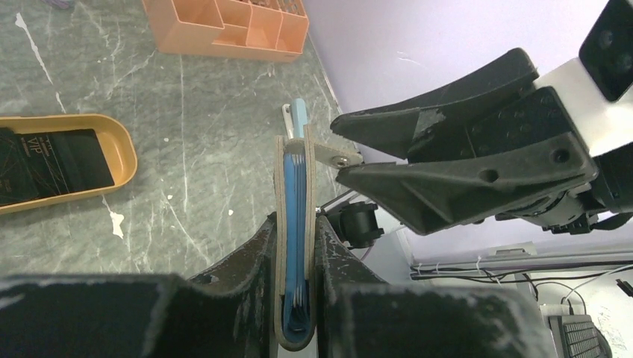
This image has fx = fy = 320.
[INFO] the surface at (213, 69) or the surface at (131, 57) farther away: the surface at (213, 69)
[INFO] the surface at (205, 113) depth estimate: 58.3 centimeters
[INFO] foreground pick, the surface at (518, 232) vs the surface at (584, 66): the surface at (584, 66)
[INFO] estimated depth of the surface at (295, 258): 10.7 centimeters
